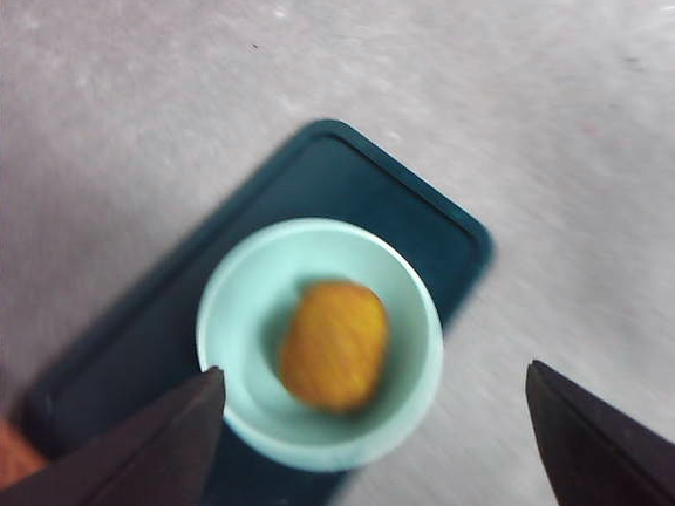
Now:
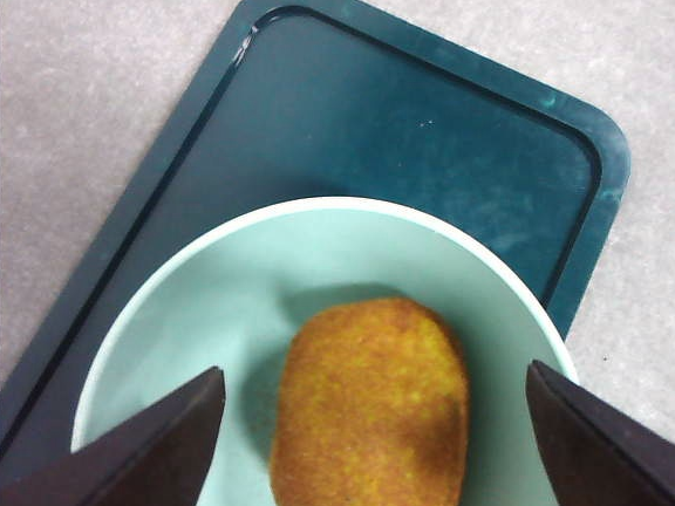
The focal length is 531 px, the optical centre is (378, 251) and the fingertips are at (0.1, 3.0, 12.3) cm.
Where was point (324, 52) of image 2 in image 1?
[344, 160]
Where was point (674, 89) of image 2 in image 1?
[527, 225]
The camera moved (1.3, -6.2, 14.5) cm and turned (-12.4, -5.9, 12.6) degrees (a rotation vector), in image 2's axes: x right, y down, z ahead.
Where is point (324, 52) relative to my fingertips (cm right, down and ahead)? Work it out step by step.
Same point in image 1: (344, 160)
Lens distortion: small
Corrected for the turn = (344, 160) rotated by (12.4, 5.9, -12.6) degrees = (365, 41)
Parallax in x = 365 - 324 = 41 px
Pixels from centre = 365 - 378 = -13 px
Depth = (focal length × move right - pixels from centre × move ahead) / parallax = (531 × 1.3 - (-13) × 14.5) / 41 = (690.3 - (-188.5)) / 41 = 878.8 / 41 = 21.4 cm
Right of the camera = (x - centre x) × depth / focal length = (324 - 378) × 21.4 / 531 = -2.2 cm
Down from the camera = (y - centre y) × depth / focal length = (52 - 251) × 21.4 / 531 = -8.0 cm
Offset = (right, down, depth) - fingertips = (-2.2, -8.0, 21.4) - (0.1, 3.0, 12.3) = (-2.3, -11.0, 9.1) cm
Would the fingertips close on that exact spot? no
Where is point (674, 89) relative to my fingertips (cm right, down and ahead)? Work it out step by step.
Same point in image 1: (527, 225)
Lens distortion: small
Corrected for the turn = (527, 225) rotated by (12.4, 5.9, -12.6) degrees = (572, 63)
Parallax in x = 572 - 674 = -102 px
Pixels from centre = 572 - 378 = 194 px
Depth = (focal length × move right - pixels from centre × move ahead) / parallax = (531 × 1.3 - 194 × 14.5) / (-102) = (690.3 - 2813) / (-102) = -2122.7 / (-102) = 20.8 cm
Right of the camera = (x - centre x) × depth / focal length = (674 - 378) × 20.8 / 531 = 11.6 cm
Down from the camera = (y - centre y) × depth / focal length = (89 - 251) × 20.8 / 531 = -6.3 cm
Offset = (right, down, depth) - fingertips = (11.6, -6.3, 20.8) - (0.1, 3.0, 12.3) = (11.5, -9.3, 8.5) cm
Would the fingertips close on that exact spot? no
